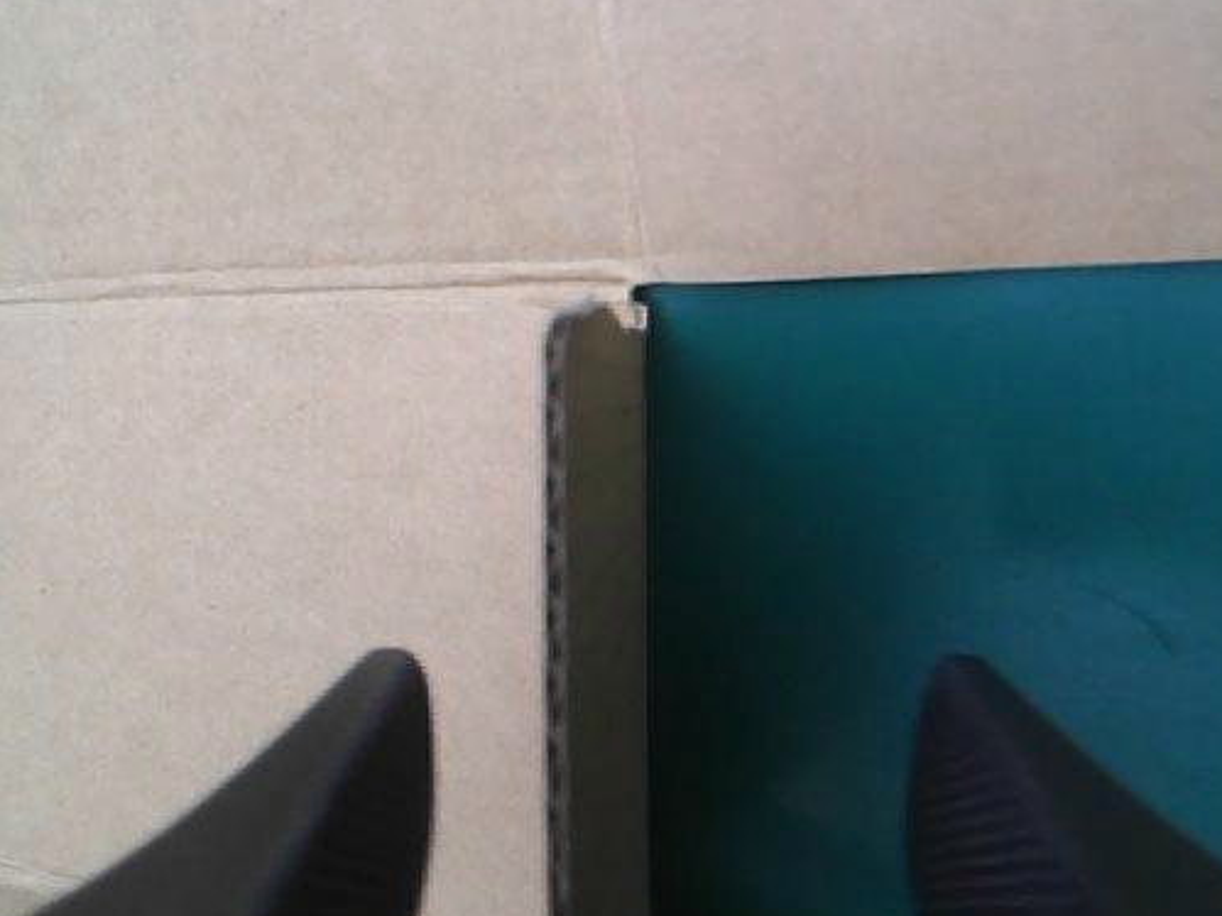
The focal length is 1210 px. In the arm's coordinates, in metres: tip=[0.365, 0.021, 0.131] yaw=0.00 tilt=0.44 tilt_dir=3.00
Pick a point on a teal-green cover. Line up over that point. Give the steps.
Teal-green cover: at (1054, 503)
Spot straight below the gripper: (819, 564)
Offset right in the picture ≈ 0.029 m
Offset up in the picture ≈ 0.013 m
Picture right, in the arm's axes = (cos(yaw), sin(yaw)) = (cos(0.00), sin(0.00)) = (1.000, 0.000)
Picture up, in the arm's axes = (-sin(yaw), cos(yaw)) = (0.000, 1.000)
Move = offset right · picture right + offset up · picture up = 0.029 · (1.000, 0.000) + 0.013 · (0.000, 1.000) = (0.029, 0.013) m
New position = tip + move = (0.365, 0.021) + (0.029, 0.013) = (0.394, 0.034) m
Distance to move = √(0.029² + 0.013²) = 0.032 m
Lined up before moving (within 0.02 m)? 0.032 ≥ 0.02, so no
